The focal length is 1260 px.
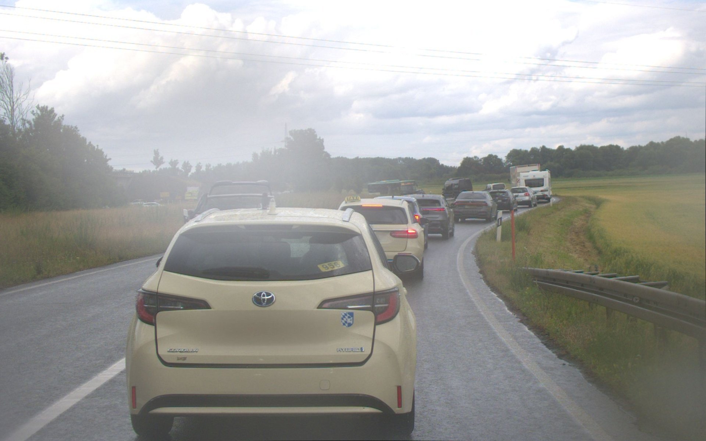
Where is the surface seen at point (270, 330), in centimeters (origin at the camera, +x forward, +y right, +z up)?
(687, -44, -62)

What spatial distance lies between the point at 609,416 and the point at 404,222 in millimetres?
13248

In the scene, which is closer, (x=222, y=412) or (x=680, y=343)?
(x=222, y=412)

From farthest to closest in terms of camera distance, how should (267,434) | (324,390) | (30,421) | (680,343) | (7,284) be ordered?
(7,284)
(680,343)
(30,421)
(267,434)
(324,390)

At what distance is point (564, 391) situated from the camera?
9.96 meters

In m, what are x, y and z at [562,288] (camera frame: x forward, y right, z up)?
(17.29, 2.90, -0.98)

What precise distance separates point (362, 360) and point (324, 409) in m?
0.33

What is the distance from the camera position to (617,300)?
1273 cm

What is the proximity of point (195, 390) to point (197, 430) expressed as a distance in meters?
0.32

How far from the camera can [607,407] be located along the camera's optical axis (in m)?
9.14

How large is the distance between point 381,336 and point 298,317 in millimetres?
475

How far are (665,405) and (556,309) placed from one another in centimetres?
707

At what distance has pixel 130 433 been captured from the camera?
6.88 m

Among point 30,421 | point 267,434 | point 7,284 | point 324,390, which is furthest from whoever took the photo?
point 7,284

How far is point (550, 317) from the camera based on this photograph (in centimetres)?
1509

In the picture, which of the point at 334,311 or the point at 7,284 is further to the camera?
the point at 7,284

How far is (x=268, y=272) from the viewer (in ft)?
24.2

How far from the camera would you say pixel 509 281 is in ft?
69.4

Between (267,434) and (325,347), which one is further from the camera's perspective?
(267,434)

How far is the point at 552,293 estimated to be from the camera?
18.4 meters

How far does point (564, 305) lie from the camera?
1597 centimetres

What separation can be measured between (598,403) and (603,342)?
102 inches

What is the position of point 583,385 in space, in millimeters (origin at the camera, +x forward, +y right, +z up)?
(10302, 1906, -1375)
